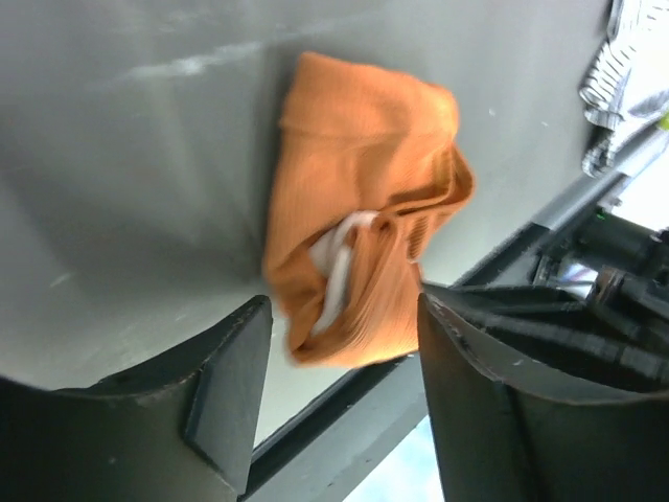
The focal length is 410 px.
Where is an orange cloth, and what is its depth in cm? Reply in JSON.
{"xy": [370, 130], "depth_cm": 12.2}
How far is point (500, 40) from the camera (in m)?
0.19
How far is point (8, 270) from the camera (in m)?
0.10
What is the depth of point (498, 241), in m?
0.31
